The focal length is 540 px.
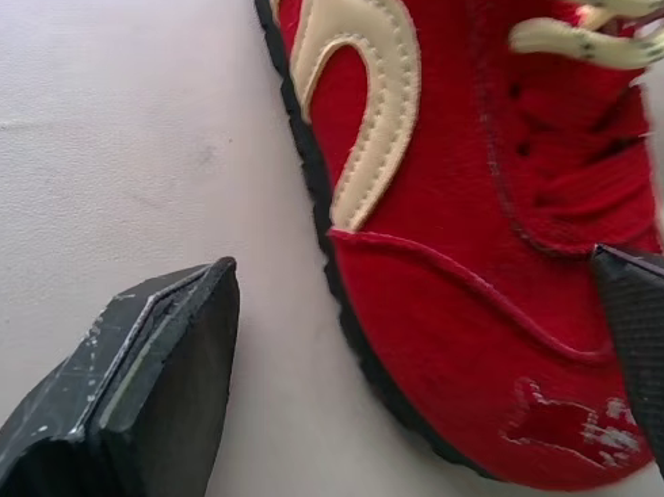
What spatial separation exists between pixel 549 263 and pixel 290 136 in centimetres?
7.0

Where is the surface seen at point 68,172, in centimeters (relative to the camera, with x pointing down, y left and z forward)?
(-1.6, 5.4, 11.1)

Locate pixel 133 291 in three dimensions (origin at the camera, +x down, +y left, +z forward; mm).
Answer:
(6, 30, 82)

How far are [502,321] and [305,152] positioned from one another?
0.197 ft

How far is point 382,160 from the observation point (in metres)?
0.101

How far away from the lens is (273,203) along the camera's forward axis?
12.5 centimetres

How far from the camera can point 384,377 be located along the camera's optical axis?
11.1 centimetres

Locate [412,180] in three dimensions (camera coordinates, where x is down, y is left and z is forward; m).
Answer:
(-0.013, -0.015, 0.099)

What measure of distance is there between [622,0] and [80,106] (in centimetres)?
10.7

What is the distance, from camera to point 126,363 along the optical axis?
0.066m

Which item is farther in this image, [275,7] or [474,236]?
[275,7]

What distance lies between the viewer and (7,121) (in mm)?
110

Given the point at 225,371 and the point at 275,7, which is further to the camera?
the point at 275,7

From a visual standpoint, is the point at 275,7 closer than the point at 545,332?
No

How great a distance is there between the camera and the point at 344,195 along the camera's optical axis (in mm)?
109

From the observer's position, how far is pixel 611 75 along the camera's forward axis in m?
0.090

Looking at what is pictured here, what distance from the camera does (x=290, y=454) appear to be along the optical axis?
10.3 cm

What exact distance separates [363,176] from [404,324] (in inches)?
1.16

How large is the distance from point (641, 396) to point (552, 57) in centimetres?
5.8

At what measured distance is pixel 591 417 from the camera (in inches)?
3.67

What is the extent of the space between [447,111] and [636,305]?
0.045 m
